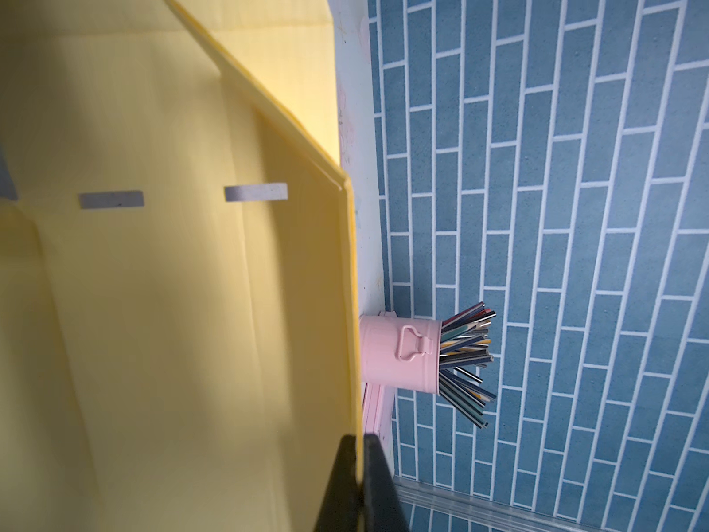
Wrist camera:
the spot at pixel [57, 232] camera range - 3.7 inches.
Distance (the spot at pixel [480, 136], the spot at pixel [17, 152]) - 20.0 inches.
the spot at pixel [480, 136] camera range - 18.7 inches.
